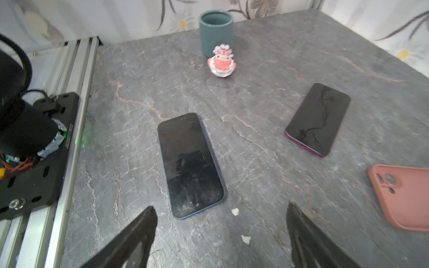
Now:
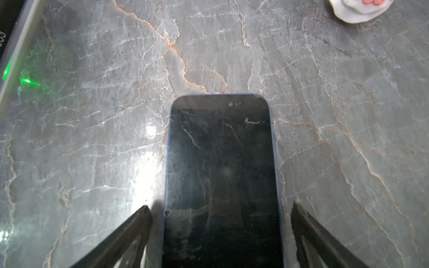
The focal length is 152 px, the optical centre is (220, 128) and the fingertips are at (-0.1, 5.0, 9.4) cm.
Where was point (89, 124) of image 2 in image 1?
[120, 148]
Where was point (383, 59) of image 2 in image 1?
[242, 85]
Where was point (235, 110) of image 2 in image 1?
[184, 120]
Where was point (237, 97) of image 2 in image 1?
[184, 115]
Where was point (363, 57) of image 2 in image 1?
[234, 87]
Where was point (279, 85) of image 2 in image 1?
[202, 107]
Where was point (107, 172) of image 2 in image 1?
[134, 162]
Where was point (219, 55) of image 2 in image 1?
[174, 104]
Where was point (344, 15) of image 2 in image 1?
[220, 75]
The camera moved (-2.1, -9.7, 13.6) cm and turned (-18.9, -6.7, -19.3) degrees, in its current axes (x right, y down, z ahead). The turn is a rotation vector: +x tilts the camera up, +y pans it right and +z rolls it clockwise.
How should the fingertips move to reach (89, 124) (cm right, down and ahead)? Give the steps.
Match in image 1: (120, 148)
Lens distortion: small
Corrected for the turn = (120, 148) rotated by (18.9, 6.7, 19.3) degrees = (147, 68)
Parallax in x = 147 − 89 = 58 px
Pixels from centre = 147 − 220 = -73 px
Depth = (focal length × move right − pixels from centre × move ahead) / parallax = (152 × (-2.1) − (-73) × 13.6) / 58 = (-319.2 − (-992.8)) / 58 = 673.6 / 58 = 11.6 cm
Right of the camera = (x − centre x) × depth / focal length = (89 − 220) × 11.6 / 152 = -10.0 cm
Down from the camera = (y − centre y) × depth / focal length = (124 − 128) × 11.6 / 152 = -0.3 cm
Offset = (right, down, depth) − fingertips = (-10.0, -0.3, 11.6) − (-0.1, 5.0, 9.4) = (-9.9, -5.3, 2.2) cm
Is that point where the fingertips would close? no
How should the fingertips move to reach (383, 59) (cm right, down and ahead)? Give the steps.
Match in image 1: (242, 85)
Lens distortion: small
Corrected for the turn = (242, 85) rotated by (18.9, 6.7, 19.3) degrees = (291, 37)
Parallax in x = 291 − 383 = -92 px
Pixels from centre = 291 − 220 = 71 px
Depth = (focal length × move right − pixels from centre × move ahead) / parallax = (152 × (-2.1) − 71 × 13.6) / (-92) = (-319.2 − 965.6) / (-92) = -1284.8 / (-92) = 14.0 cm
Right of the camera ≈ 15.1 cm
Down from the camera ≈ -5.9 cm
Offset = (right, down, depth) − fingertips = (15.1, -5.9, 14.0) − (-0.1, 5.0, 9.4) = (15.2, -10.9, 4.6) cm
Is that point where the fingertips would close? no
